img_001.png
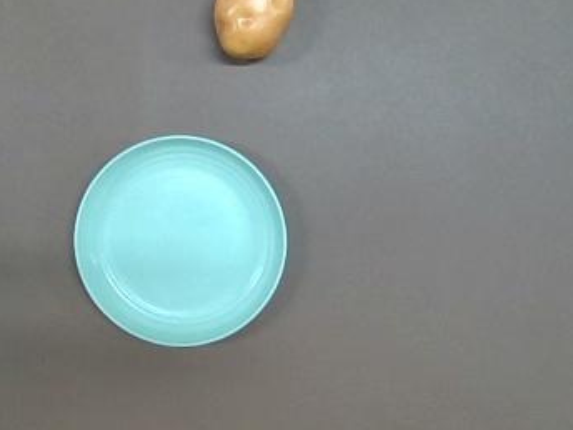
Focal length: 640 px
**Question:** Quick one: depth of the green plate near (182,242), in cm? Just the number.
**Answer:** 60.8

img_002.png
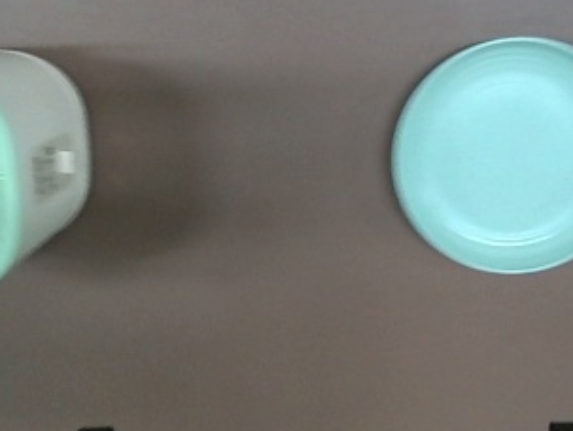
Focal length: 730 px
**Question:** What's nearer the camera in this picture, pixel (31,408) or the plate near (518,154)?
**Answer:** plate near (518,154)

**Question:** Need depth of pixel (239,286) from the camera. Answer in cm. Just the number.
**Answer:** 67.3

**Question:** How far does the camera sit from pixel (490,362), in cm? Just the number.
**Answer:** 65.8

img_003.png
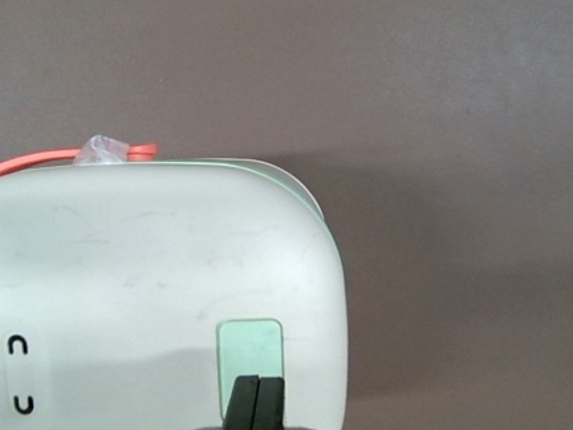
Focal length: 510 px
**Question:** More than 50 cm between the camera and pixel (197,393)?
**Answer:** no

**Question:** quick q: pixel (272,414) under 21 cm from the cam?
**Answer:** yes

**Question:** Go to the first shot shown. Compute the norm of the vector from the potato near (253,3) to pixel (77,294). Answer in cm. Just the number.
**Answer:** 31.9

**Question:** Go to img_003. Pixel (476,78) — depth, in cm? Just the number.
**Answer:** 35.8

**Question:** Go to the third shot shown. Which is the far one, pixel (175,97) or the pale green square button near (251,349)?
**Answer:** pixel (175,97)

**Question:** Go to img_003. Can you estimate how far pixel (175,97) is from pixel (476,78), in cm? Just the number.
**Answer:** 21.5

